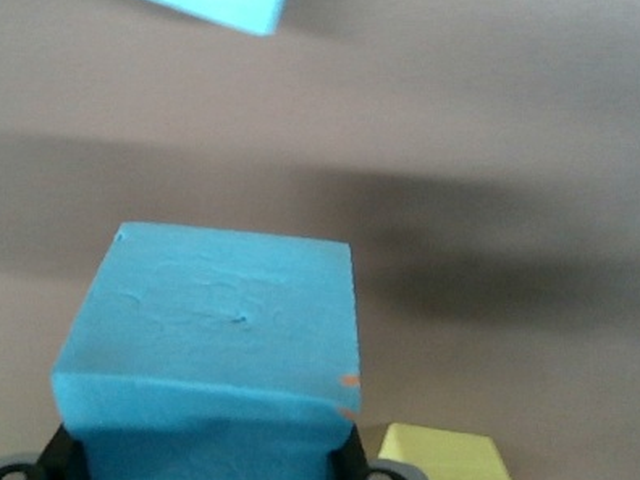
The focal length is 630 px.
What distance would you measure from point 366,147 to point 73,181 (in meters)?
0.138

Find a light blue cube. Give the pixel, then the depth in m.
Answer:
(215,370), 0.124 m

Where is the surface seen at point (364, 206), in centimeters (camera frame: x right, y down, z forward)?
(2.1, -1.7, 30.4)

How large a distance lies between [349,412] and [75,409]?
5.5cm

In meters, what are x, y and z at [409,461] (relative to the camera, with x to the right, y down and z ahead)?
(0.046, 0.116, 0.342)

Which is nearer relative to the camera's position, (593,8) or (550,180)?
(593,8)

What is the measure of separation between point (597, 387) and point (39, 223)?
310 mm

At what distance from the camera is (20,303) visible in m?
0.313

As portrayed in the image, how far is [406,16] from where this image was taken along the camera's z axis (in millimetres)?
265

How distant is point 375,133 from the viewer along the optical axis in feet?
0.943

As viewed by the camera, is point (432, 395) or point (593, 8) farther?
point (432, 395)

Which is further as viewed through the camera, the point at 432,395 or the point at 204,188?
the point at 432,395

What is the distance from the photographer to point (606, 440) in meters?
0.385

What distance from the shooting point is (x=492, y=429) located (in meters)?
0.374

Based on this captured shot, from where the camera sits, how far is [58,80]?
0.263m

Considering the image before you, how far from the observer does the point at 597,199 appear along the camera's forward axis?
312 millimetres

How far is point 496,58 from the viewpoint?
27.7 cm

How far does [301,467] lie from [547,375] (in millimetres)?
262
